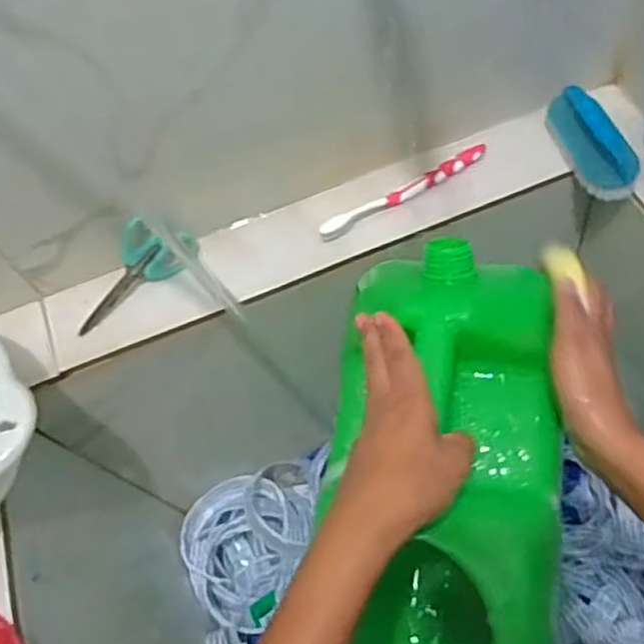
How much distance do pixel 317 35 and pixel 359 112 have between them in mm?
87

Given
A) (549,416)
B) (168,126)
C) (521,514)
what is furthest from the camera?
(168,126)

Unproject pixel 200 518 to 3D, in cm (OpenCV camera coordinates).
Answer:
(-13.4, 23.0, 85.4)

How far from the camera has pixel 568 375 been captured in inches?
16.79

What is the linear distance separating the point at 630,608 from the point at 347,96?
62.7 centimetres

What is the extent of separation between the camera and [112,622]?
640 mm

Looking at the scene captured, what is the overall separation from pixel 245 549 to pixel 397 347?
0.529m

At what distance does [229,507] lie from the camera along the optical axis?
2.856ft

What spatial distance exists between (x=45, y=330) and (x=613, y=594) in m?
0.652

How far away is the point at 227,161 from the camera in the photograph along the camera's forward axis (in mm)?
599

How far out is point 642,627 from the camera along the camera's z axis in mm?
730

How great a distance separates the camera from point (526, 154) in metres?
0.641

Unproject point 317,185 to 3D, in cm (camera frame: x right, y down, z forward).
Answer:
(0.1, -12.9, 64.7)

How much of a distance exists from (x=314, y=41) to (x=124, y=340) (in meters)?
0.305

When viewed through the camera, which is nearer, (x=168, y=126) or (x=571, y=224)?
(x=168, y=126)

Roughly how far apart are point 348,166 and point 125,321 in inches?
9.56

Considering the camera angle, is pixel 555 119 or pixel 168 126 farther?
pixel 555 119

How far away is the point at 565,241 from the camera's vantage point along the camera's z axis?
2.389 ft

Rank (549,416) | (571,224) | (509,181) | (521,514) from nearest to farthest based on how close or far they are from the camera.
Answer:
1. (521,514)
2. (549,416)
3. (509,181)
4. (571,224)

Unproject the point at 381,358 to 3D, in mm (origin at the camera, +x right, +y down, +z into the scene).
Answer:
(42, 23, 437)

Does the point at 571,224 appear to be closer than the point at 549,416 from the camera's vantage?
No

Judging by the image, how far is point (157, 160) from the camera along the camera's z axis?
1.891 feet

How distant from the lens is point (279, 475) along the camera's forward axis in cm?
90.2
